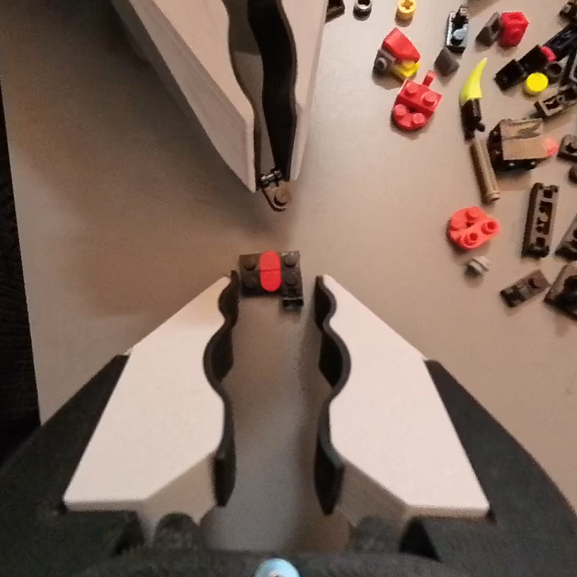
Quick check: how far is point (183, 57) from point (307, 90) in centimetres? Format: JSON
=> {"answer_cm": 3.8}
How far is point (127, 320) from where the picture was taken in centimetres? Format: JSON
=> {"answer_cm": 15.7}
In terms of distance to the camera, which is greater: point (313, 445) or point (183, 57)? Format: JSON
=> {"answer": "point (313, 445)"}
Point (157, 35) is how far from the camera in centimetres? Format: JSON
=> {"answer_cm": 10.3}
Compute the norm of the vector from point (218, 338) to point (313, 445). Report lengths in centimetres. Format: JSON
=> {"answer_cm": 7.3}
